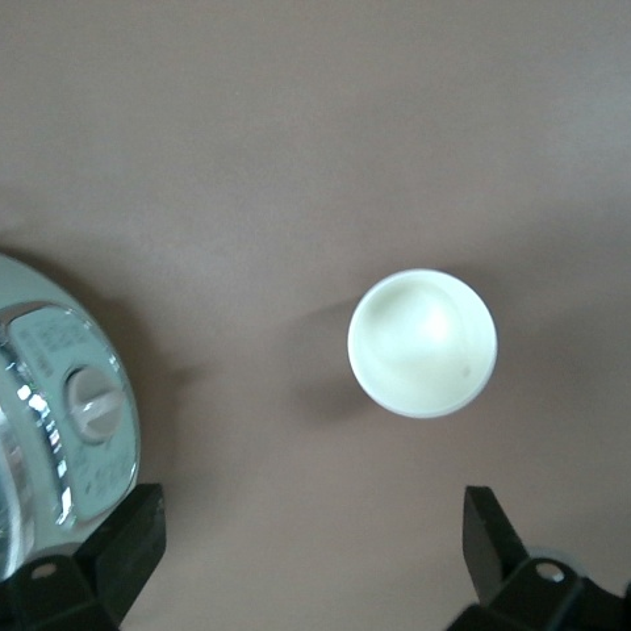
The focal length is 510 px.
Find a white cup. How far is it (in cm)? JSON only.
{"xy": [422, 334], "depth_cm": 30.6}
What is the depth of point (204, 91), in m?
0.330
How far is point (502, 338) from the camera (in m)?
0.346
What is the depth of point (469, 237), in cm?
33.9
